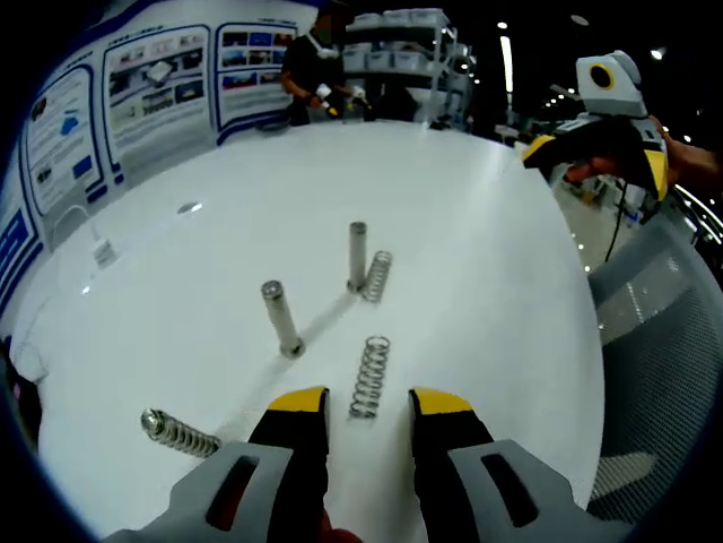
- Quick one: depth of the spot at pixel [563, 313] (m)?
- 0.177 m
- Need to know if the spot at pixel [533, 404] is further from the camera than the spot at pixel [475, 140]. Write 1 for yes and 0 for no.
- 0
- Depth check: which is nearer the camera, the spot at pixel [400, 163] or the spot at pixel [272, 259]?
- the spot at pixel [272, 259]
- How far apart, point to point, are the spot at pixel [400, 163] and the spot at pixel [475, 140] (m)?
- 0.871 m
